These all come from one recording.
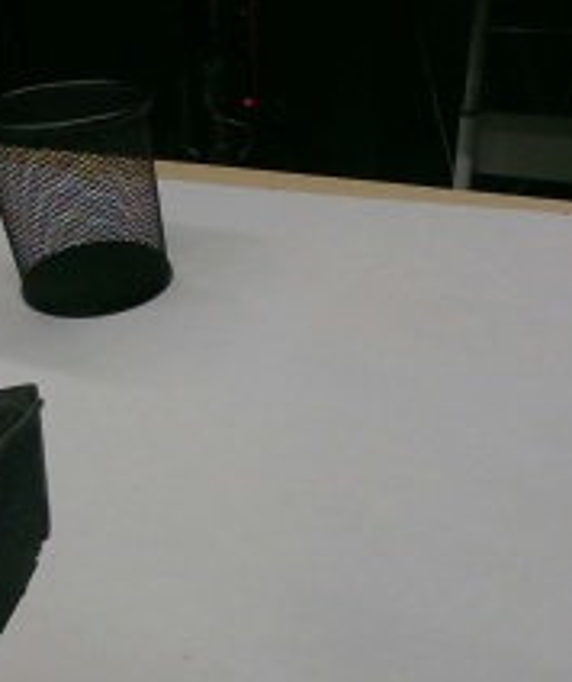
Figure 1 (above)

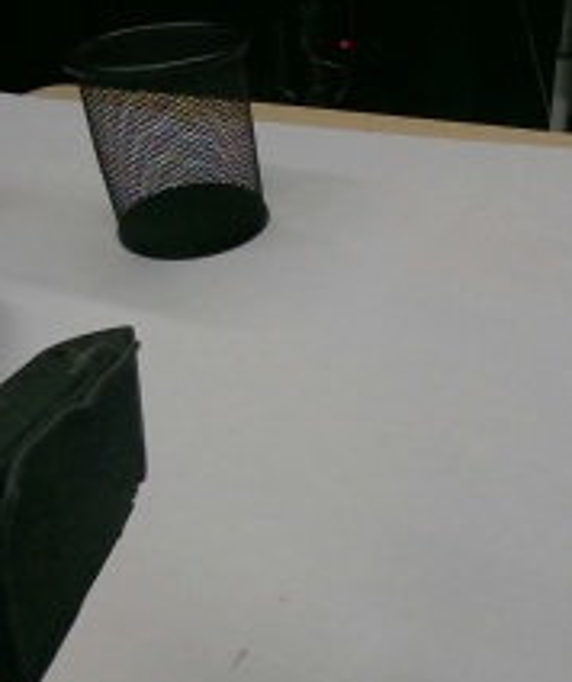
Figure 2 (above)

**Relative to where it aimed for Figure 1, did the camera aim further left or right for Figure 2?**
left

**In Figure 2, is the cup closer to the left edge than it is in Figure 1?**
no

